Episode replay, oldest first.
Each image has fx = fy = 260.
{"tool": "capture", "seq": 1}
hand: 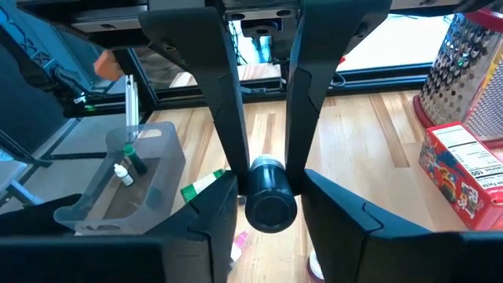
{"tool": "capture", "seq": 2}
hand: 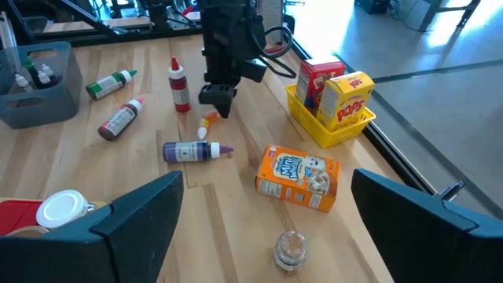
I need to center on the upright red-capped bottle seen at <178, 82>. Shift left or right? left
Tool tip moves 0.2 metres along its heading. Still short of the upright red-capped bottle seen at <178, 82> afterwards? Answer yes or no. yes
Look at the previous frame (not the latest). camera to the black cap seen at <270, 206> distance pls 0.093 metres
